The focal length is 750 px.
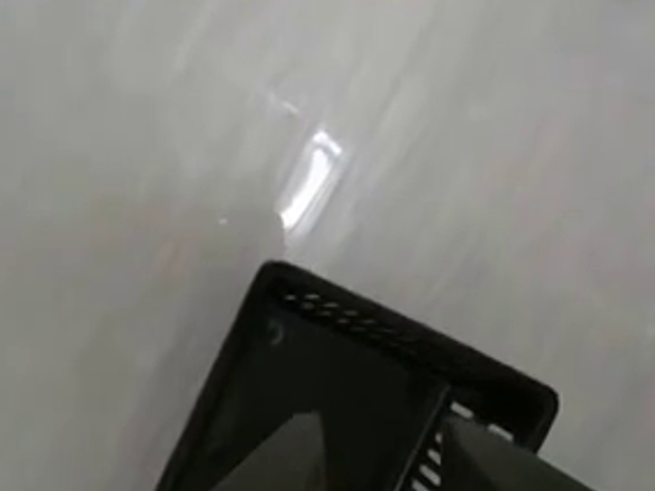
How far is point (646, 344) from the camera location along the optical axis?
31.6 centimetres

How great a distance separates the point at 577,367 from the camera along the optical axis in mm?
309

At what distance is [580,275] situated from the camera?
305 mm

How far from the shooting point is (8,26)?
245 mm

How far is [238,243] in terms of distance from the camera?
0.269 meters

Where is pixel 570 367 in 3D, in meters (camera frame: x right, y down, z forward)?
(0.101, 0.051, 0.308)

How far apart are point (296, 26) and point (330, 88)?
0.079 feet

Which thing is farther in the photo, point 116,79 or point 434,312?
point 434,312

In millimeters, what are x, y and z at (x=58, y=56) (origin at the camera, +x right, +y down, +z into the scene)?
(-88, -61, 249)

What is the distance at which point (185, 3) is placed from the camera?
0.849ft

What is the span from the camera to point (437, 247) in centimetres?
28.9

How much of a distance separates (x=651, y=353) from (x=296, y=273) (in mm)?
182

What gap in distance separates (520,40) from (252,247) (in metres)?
0.128

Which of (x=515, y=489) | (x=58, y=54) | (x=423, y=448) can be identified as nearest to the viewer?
(x=515, y=489)

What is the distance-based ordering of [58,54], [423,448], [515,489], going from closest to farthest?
[515,489] < [58,54] < [423,448]

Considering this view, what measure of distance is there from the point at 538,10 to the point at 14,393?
23.7 cm

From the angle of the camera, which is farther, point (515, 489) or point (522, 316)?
point (522, 316)

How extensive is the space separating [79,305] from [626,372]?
0.224 meters

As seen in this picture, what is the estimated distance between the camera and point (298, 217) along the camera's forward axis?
0.274 meters

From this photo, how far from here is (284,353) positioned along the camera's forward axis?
0.274 metres

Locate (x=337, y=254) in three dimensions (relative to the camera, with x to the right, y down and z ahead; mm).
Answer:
(4, 4, 279)

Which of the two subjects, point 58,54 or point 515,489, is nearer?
point 515,489

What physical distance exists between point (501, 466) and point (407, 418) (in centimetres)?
20.7
